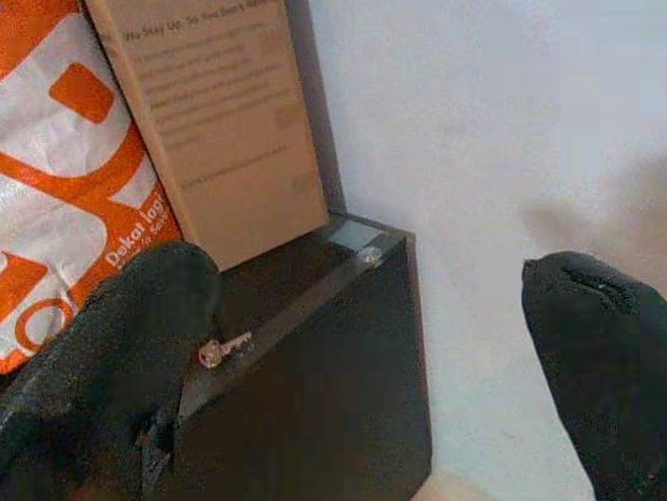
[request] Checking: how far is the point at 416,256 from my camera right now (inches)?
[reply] Approximately 25.5 in.
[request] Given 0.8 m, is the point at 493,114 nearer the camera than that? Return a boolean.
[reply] true
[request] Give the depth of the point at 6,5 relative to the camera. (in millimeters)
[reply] It's about 417 mm away.
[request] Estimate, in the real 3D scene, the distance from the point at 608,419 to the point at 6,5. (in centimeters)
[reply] About 52.4 cm, straight-line.
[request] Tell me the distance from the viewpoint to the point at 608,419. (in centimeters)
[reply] Approximately 7.7 cm.
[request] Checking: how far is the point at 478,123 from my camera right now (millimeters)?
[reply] 477 mm from the camera.
